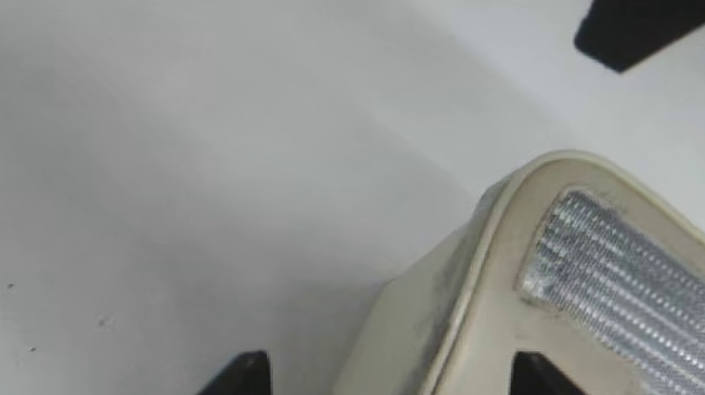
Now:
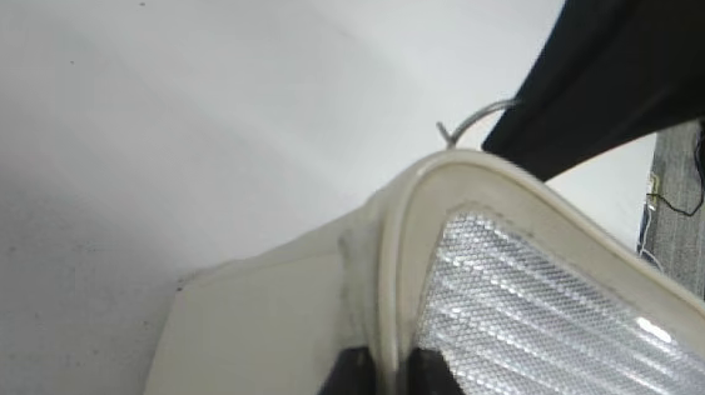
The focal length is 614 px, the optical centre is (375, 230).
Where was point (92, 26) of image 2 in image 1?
[361, 101]
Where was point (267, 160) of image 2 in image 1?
[467, 199]
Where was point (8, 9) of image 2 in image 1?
[314, 89]
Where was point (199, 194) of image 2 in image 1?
[415, 217]
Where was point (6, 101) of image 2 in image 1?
[305, 144]
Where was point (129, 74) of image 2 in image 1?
[380, 132]
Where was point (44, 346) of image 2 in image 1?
[304, 300]
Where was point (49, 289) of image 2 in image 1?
[312, 264]
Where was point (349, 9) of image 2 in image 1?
[547, 94]
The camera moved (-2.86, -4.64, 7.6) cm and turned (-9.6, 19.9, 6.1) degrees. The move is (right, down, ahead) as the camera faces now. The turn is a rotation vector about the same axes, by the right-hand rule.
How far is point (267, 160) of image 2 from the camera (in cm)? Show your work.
In image 1: (467, 199)
Lens distortion: small
With the camera's turn undone = (467, 199) rotated by (9.6, -19.9, -6.1) degrees = (241, 94)
Parallax in y = 94 - 160 = -66 px
Pixels from centre = 94 - 230 = -136 px
Depth = (focal length * move down - pixels from centre * move ahead) / parallax = (614 * (-4.64) - (-136) * 7.6) / (-66) = (-2848.96 - (-1033.6)) / (-66) = -1815.36 / (-66) = 27.5 cm
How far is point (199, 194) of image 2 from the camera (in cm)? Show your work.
In image 1: (415, 217)
Lens distortion: small
With the camera's turn undone = (415, 217) rotated by (9.6, -19.9, -6.1) degrees = (188, 117)
Parallax in y = 117 - 194 = -77 px
Pixels from centre = 117 - 230 = -113 px
Depth = (focal length * move down - pixels from centre * move ahead) / parallax = (614 * (-4.64) - (-113) * 7.6) / (-77) = (-2848.96 - (-858.8)) / (-77) = -1990.16 / (-77) = 25.8 cm
